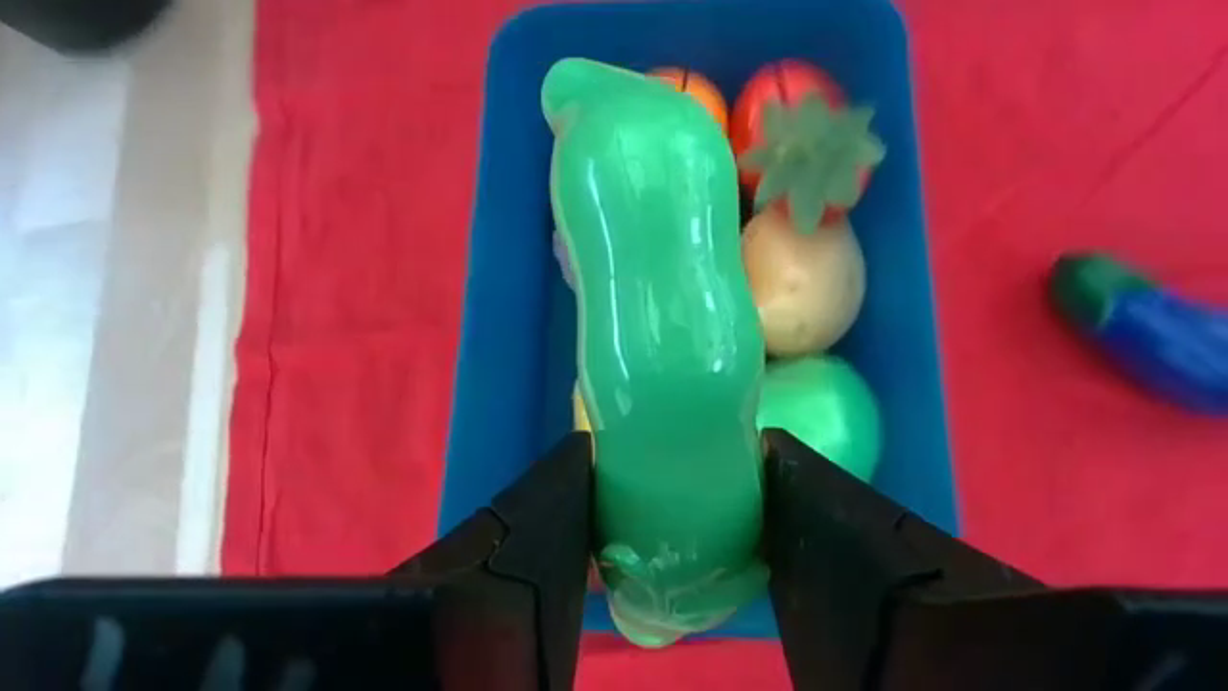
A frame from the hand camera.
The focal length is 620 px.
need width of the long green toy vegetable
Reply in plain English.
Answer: 2.6 centimeters, roughly.
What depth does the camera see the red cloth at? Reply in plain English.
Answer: 23.8 centimeters or so.
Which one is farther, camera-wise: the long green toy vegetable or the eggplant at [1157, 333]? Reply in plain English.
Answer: The eggplant is deeper.
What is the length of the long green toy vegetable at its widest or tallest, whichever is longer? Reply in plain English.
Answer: around 8.3 centimeters
